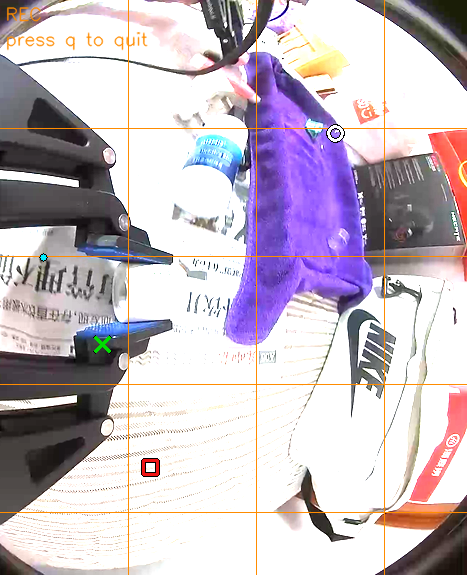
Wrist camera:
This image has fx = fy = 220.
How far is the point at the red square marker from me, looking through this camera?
Approximately 11.5 centimeters.
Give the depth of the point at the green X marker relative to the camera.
Approximately 6.7 centimeters.
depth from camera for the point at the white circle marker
Approximately 29.1 centimeters.
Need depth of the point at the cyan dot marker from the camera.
Approximately 8.2 centimeters.
